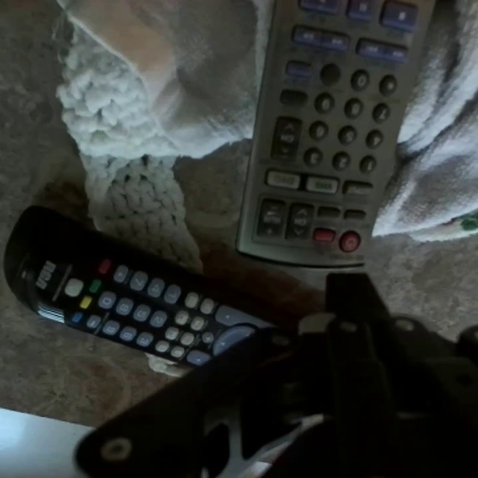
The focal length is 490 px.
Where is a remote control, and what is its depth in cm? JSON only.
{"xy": [344, 45], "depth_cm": 15.0}
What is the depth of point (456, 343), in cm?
12.4
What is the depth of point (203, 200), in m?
0.236
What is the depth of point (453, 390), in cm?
9.4
